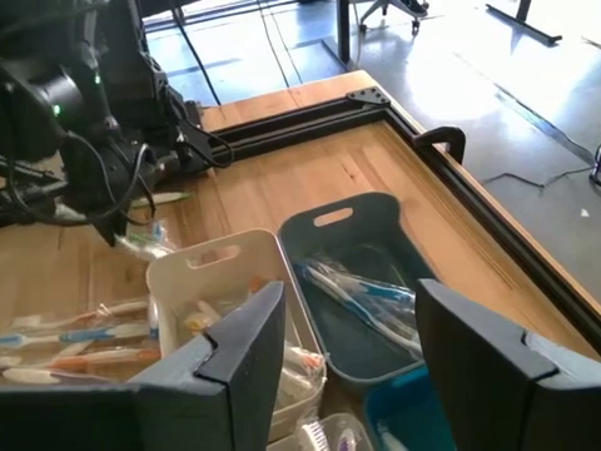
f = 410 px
(1) Going by the picture from the wrist, should the gripper shift up or shift down to point at the toothbrush at pixel <137, 330>? Answer in JSON.
Solution: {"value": "down"}
(2) do i go right to grab the toothbrush at pixel <137, 330>? Answer in JSON.
Solution: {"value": false}
(3) How far do you have to raise or lower the gripper, in its own frame, to point straight at the teal bin at pixel <401, 405>, in centimetres? Answer in JSON. Use signs: + is up.
Solution: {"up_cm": -21.2}
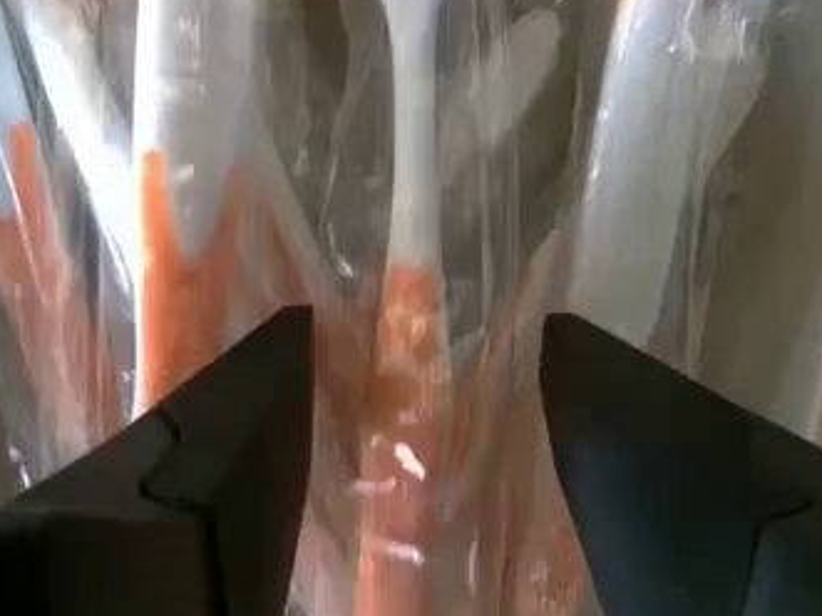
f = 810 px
(4) Going by the picture from the wrist, should the gripper shift up or shift down to point at the white-bristled toothbrush at pixel <654, 127>? Answer in JSON.
Solution: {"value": "up"}
(5) do i go right to grab the white-bristled toothbrush at pixel <654, 127>? Answer in JSON.
Solution: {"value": true}
